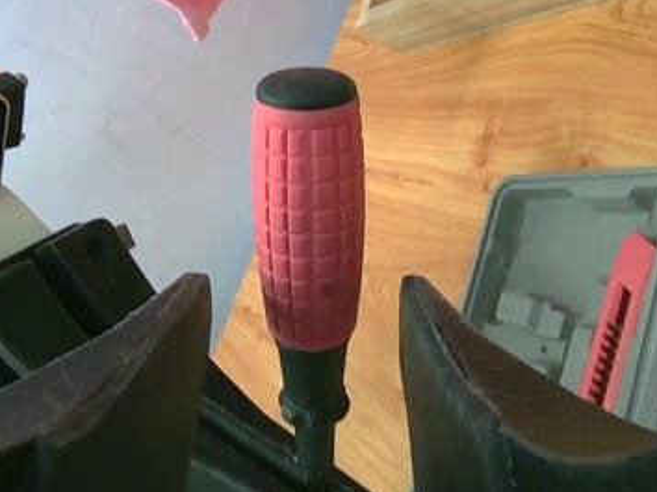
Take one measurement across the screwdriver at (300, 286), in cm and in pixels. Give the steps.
Physical span ≈ 1.9 cm
Edges: (263, 287), (359, 285)
Span in the image = √((359 - 263)² + (287 - 285)²) = 96 px
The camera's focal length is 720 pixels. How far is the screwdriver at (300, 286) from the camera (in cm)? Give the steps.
Distance from the camera = focal length × physical span / span in the image = 720 × 1.9 / 96 = 14.2 cm
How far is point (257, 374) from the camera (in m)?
0.65
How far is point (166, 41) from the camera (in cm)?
74.6
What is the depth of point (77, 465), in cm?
7.4
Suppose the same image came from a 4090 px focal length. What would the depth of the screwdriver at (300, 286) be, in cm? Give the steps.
Distance from the camera = focal length × physical span / span in the image = 4090 × 1.9 / 96 = 80.9 cm
